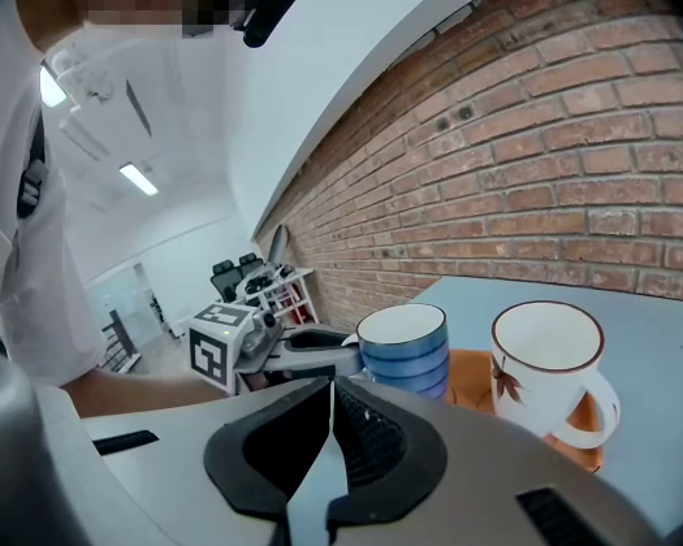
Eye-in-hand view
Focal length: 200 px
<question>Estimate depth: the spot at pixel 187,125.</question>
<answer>Around 189.5 cm</answer>
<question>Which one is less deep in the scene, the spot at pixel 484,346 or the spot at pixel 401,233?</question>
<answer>The spot at pixel 484,346</answer>
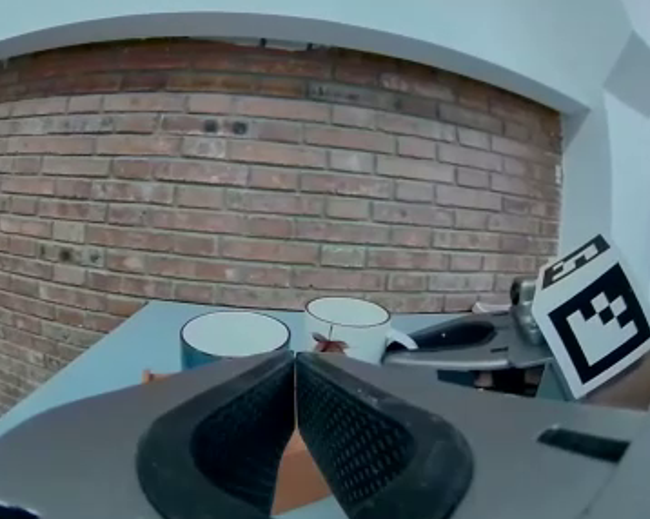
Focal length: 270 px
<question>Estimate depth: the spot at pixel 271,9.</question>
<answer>Around 42.2 cm</answer>
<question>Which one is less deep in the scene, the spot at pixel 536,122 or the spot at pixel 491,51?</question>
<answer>The spot at pixel 491,51</answer>
